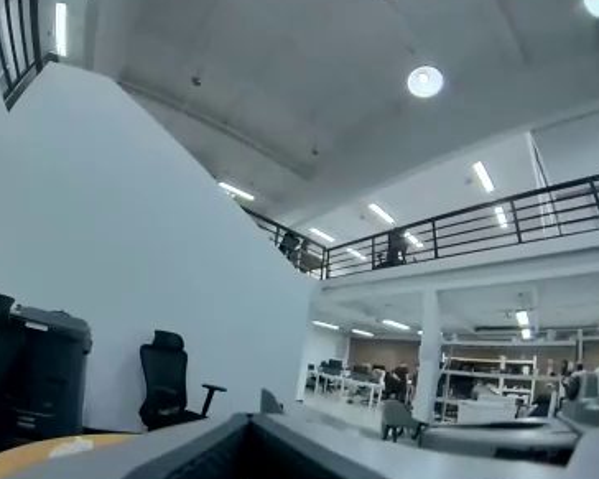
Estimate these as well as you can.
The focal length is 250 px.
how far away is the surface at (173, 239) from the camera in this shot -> The surface at (173, 239) appears at a camera distance of 2.21 meters.
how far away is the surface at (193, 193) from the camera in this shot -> The surface at (193, 193) appears at a camera distance of 2.49 meters.
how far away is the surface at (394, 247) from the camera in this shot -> The surface at (394, 247) appears at a camera distance of 4.96 meters.
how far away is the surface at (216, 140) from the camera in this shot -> The surface at (216, 140) appears at a camera distance of 6.18 meters.
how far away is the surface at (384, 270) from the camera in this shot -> The surface at (384, 270) appears at a camera distance of 4.34 meters.
